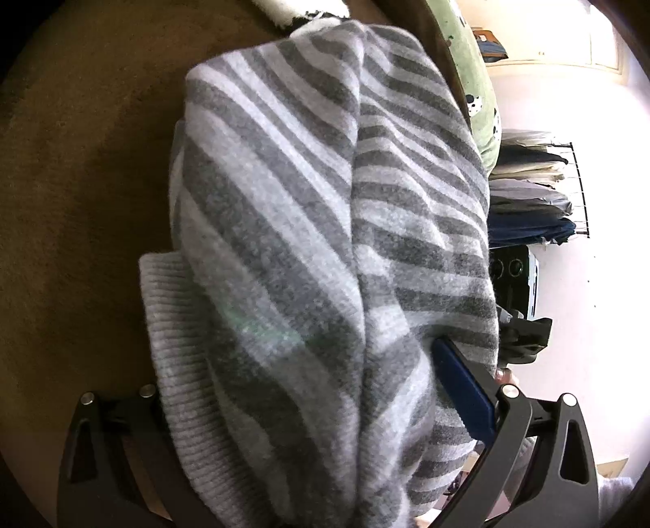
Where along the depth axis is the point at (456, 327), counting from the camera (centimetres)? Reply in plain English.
Relative to the camera, the point at (456, 327) sits at a depth of 10.4 centimetres.
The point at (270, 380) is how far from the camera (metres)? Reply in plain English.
The point at (270, 380) has a depth from the camera of 0.066 metres.
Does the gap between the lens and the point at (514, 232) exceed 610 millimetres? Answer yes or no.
yes
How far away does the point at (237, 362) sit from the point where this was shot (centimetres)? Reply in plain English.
In this image, the depth of the point at (237, 362) is roughly 6.4 centimetres.
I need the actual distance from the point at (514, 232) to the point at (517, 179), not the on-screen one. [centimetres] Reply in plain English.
The distance separating the point at (514, 232) and the point at (517, 179) is roughly 27.7 centimetres.
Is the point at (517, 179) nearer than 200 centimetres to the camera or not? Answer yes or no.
yes
